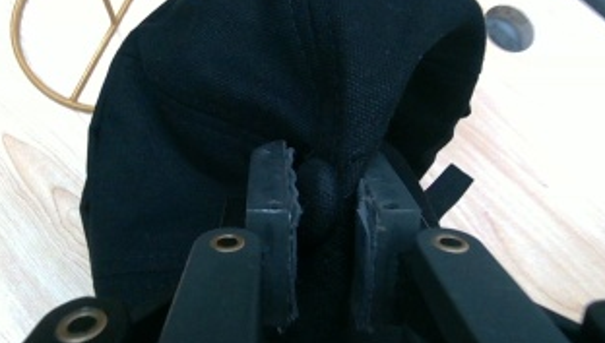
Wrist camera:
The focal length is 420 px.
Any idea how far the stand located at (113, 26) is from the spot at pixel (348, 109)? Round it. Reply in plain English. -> They're about 30 centimeters apart.
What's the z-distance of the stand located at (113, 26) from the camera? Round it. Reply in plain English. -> That's 32 centimeters.
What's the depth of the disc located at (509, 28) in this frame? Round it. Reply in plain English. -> Looks like 39 centimeters.
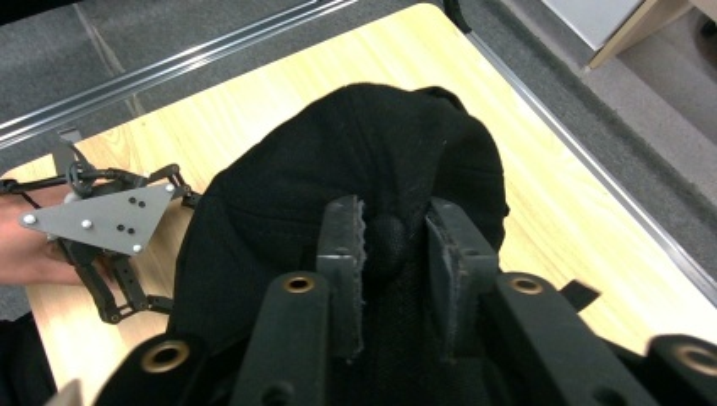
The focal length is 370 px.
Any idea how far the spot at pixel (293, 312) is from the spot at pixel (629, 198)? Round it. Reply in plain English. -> They're about 137 centimeters apart.
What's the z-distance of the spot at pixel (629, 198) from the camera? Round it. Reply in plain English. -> That's 114 centimeters.
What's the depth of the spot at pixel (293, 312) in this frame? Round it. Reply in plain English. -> Looks like 6 centimeters.
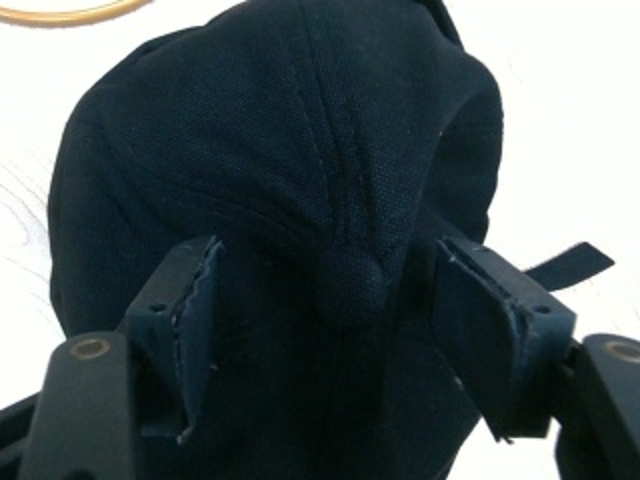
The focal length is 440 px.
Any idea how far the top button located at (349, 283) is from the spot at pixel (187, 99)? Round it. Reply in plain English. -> They're about 5 centimeters apart.
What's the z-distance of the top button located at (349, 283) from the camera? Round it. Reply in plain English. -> That's 9 centimeters.
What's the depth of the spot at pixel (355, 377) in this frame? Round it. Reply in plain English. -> Looks like 9 centimeters.
